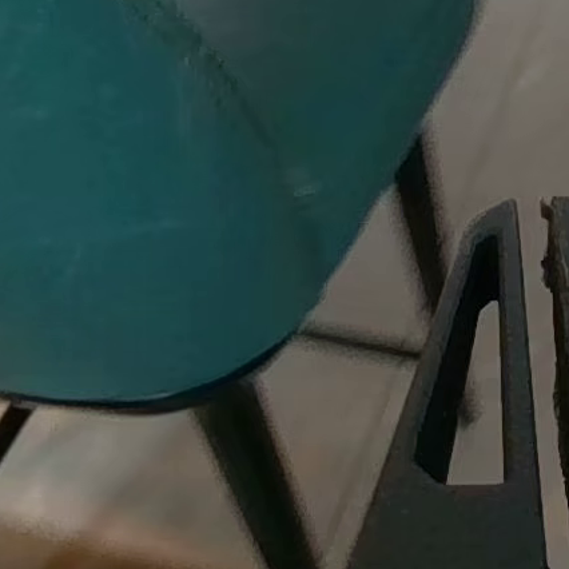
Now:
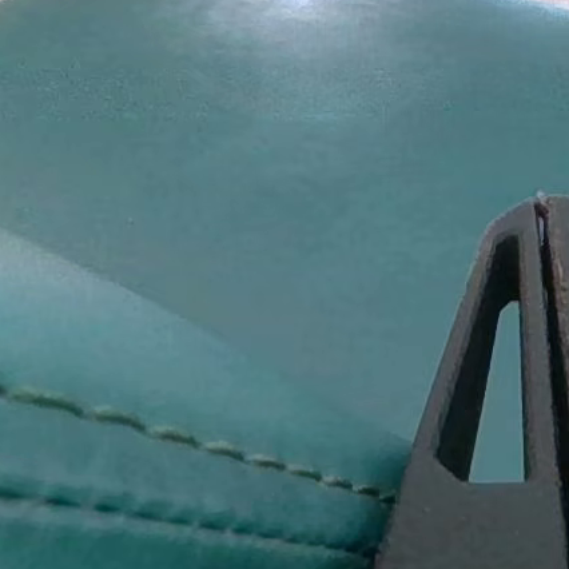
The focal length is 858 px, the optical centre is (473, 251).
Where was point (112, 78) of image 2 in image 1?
out of view
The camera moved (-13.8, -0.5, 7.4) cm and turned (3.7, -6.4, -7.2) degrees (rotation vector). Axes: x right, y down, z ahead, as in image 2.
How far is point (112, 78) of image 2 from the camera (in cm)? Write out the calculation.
In image 1: out of view, so can't triangulate
Estimated depth: about 33.8 cm
